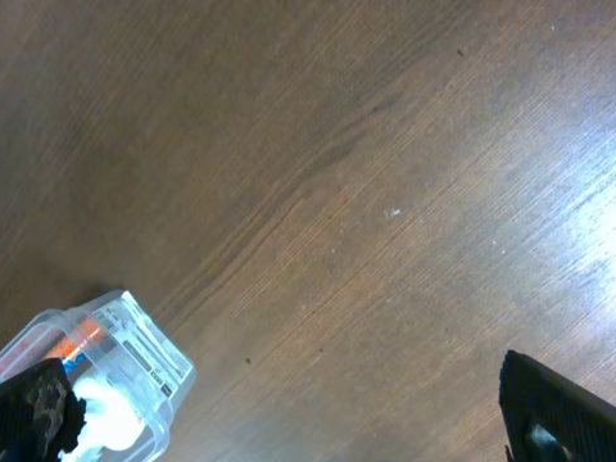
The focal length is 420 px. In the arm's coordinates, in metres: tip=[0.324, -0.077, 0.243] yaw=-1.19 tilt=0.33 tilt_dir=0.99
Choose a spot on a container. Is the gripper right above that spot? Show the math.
Container: at (131, 372)
Where the gripper would land: (329, 223)
Offset right in the image: about -0.144 m
Offset up in the image: about -0.110 m
Image right, in the arm's axes = (cos(yaw), sin(yaw)) = (cos(-1.19), sin(-1.19)) = (0.372, -0.928)
Image up, in the arm's axes = (-sin(yaw), cos(yaw)) = (0.928, 0.372)
Move = offset right * image right + offset up * image up = -0.144 * (0.372, -0.928) + (-0.110) * (0.928, 0.372) = (-0.156, 0.093) m
New position = tip + move = (0.324, -0.077) + (-0.156, 0.093) = (0.168, 0.016) m
Length of the move = sqrt((-0.156)^2 + 0.093^2) = 0.182 m
Lined up (within 0.02 m)? 0.182 >= 0.02, so no
